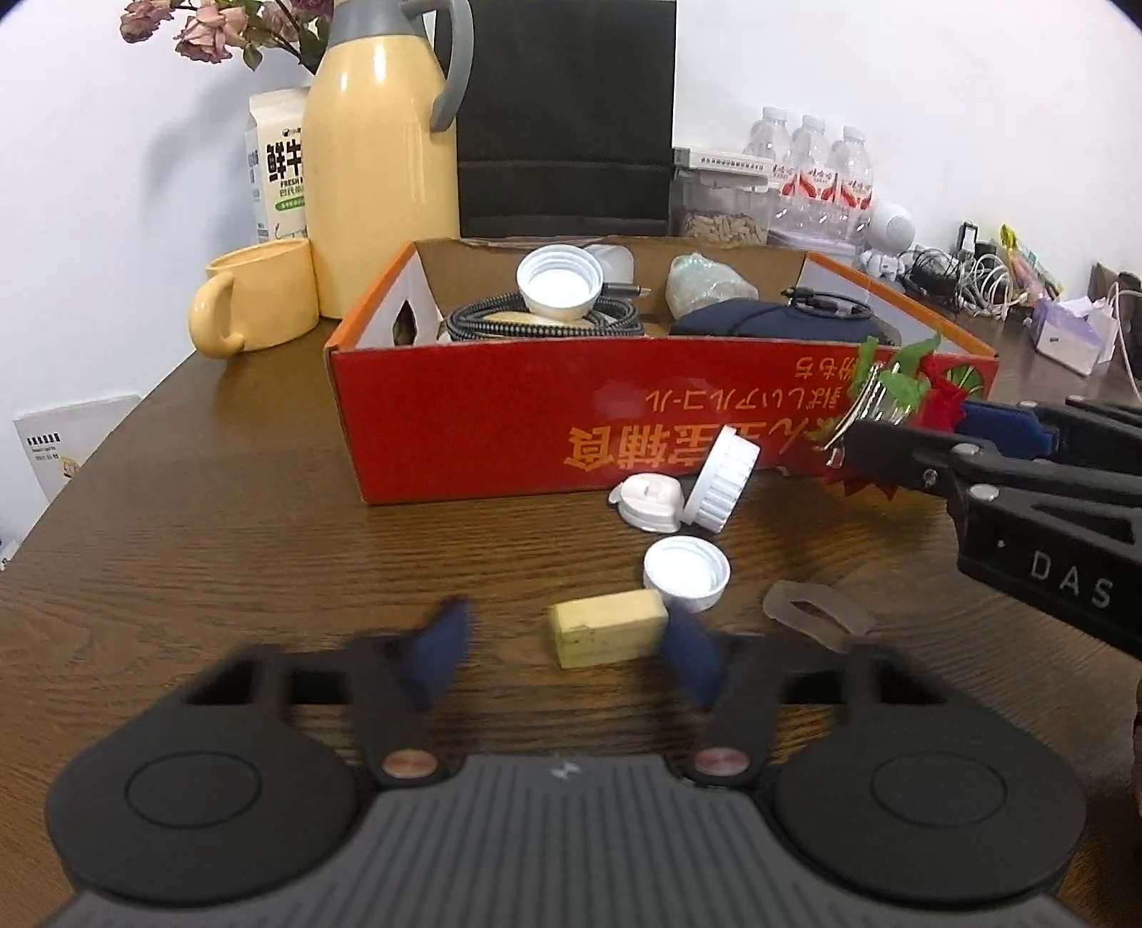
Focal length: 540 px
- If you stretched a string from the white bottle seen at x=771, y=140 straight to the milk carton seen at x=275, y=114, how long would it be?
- 23 inches.
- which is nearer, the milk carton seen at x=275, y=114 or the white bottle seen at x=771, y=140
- The milk carton.
